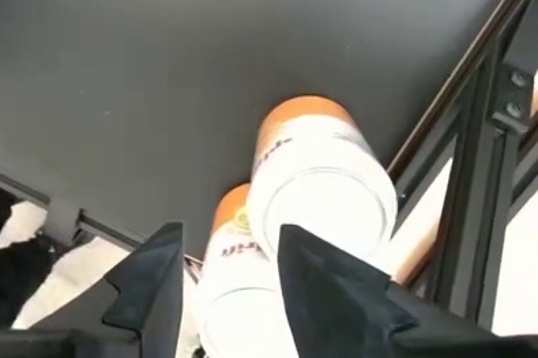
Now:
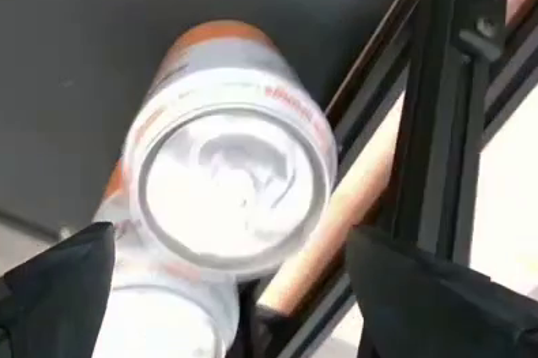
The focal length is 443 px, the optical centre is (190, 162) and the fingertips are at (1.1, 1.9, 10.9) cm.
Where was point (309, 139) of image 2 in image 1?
[376, 190]
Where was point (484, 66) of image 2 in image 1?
[514, 137]
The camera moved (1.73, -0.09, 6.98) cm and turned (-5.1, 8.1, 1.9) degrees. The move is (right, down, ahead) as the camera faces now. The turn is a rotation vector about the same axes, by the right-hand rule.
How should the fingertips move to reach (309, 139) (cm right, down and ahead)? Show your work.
Same point in image 1: (376, 190)
Lens distortion: small
Without the rotation = (376, 190) rotated by (5.1, -8.1, -1.9) degrees = (306, 145)
Shift in y = 145 - 139 = 6 px, too small to triangulate
Depth ~ 13.0 cm
Right of the camera = (x - centre x) * depth / focal length = (309 - 190) * 13.0 / 443 = 3.5 cm
Down from the camera = (y - centre y) * depth / focal length = (139 - 162) * 13.0 / 443 = -0.7 cm
Offset = (right, down, depth) - fingertips = (3.5, -0.7, 13.0) - (1.1, 1.9, 10.9) = (2.4, -2.6, 2.1) cm
If I closed now, would that point be between the fingertips? no
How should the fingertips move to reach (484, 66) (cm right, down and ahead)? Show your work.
Same point in image 1: (514, 137)
Lens distortion: small
Without the rotation = (514, 137) rotated by (5.1, -8.1, -1.9) degrees = (427, 92)
Shift in x = 427 - 484 = -57 px
Pixels from centre = 427 - 190 = 237 px
Depth = (focal length * move right - pixels from centre * move ahead) / shift = (443 * 1.73 - 237 * 6.98) / (-57) = (766.39 - 1654.26) / (-57) = -887.87 / (-57) = 15.6 cm
Right of the camera = (x - centre x) * depth / focal length = (484 - 190) * 15.6 / 443 = 10.4 cm
Down from the camera = (y - centre y) * depth / focal length = (66 - 162) * 15.6 / 443 = -3.4 cm
Offset = (right, down, depth) - fingertips = (10.4, -3.4, 15.6) - (1.1, 1.9, 10.9) = (9.3, -5.3, 4.7) cm
If I closed now, would that point be between the fingertips? no
